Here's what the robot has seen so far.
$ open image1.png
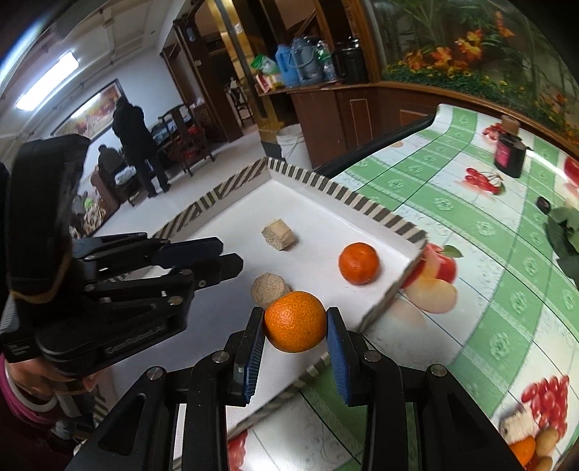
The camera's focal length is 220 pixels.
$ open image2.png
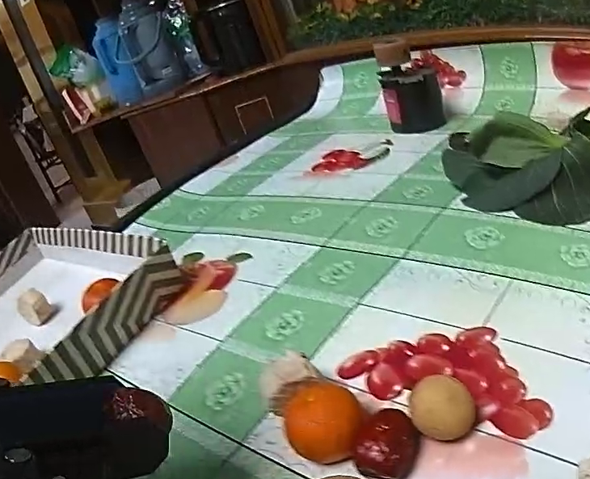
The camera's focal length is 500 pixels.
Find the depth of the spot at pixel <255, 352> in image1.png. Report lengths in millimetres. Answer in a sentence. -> Measured from the camera, the spot at pixel <255, 352> in image1.png is 84 mm away.
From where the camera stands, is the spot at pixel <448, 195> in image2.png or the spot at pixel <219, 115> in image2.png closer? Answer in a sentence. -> Between the spot at pixel <448, 195> in image2.png and the spot at pixel <219, 115> in image2.png, the one more in the foreground is the spot at pixel <448, 195> in image2.png.
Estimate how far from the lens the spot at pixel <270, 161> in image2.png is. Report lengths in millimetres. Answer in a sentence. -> Seen from the camera, the spot at pixel <270, 161> in image2.png lies at a depth of 516 mm.
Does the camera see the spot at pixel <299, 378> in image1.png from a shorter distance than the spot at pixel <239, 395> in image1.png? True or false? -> False
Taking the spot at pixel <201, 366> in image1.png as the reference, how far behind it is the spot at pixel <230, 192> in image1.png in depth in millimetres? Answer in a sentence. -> Seen from the camera, the spot at pixel <230, 192> in image1.png lies further off than the spot at pixel <201, 366> in image1.png by about 198 mm.
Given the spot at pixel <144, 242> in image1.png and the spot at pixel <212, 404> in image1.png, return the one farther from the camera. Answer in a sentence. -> Looking at the spot at pixel <144, 242> in image1.png and the spot at pixel <212, 404> in image1.png, the one further back is the spot at pixel <144, 242> in image1.png.
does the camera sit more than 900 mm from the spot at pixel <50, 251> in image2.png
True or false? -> False
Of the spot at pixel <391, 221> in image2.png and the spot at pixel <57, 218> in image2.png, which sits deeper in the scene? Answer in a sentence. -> Between the spot at pixel <391, 221> in image2.png and the spot at pixel <57, 218> in image2.png, the more distant from the lens is the spot at pixel <57, 218> in image2.png.
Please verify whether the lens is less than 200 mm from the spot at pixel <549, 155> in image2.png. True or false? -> False
